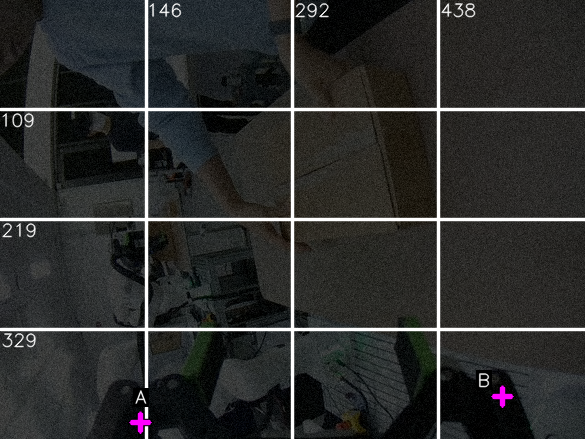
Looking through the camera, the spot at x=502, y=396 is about 3 in away.
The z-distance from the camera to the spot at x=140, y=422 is 3 in.
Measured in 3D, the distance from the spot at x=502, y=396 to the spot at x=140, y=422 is 4 in.
